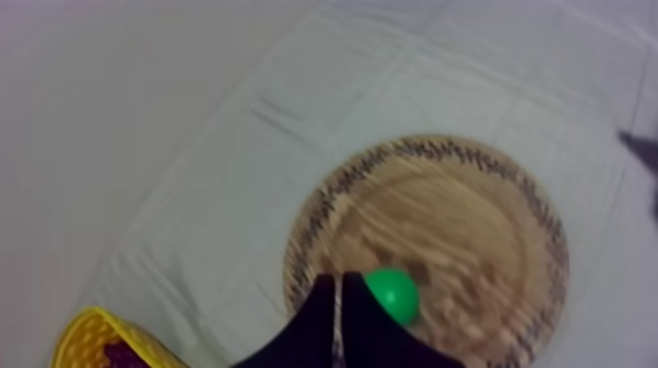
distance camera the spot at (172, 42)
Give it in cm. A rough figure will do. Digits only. 45
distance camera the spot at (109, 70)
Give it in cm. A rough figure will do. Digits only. 40
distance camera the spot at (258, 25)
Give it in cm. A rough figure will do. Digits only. 54
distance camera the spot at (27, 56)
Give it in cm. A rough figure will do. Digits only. 30
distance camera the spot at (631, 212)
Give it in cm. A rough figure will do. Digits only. 35
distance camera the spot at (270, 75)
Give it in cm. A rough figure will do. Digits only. 59
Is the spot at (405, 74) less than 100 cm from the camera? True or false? True.
